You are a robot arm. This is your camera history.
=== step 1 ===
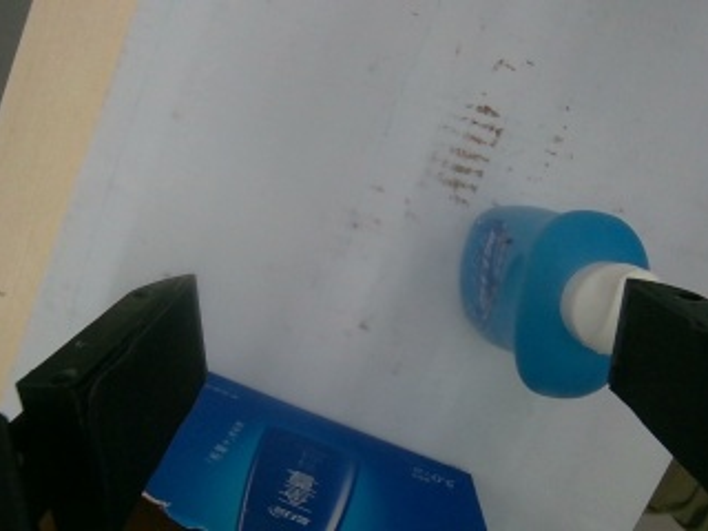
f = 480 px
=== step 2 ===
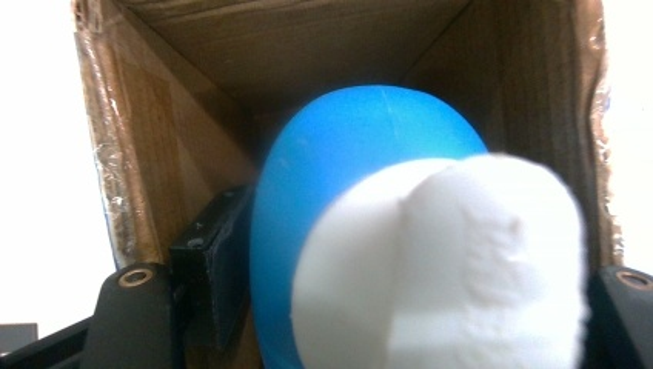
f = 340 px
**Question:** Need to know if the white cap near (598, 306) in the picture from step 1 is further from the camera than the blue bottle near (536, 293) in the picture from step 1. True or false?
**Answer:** false

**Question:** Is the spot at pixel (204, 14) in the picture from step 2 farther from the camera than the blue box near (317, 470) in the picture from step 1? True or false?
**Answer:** false

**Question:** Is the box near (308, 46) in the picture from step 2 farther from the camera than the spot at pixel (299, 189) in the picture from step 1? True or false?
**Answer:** false

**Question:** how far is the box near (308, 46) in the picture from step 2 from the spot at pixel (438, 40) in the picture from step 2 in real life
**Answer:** 48 millimetres

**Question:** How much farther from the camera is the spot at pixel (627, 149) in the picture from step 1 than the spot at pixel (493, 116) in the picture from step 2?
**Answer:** 241 millimetres

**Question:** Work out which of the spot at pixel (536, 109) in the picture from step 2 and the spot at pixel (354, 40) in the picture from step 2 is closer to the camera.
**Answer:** the spot at pixel (536, 109) in the picture from step 2

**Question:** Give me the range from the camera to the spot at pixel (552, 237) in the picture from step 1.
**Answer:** 194 millimetres

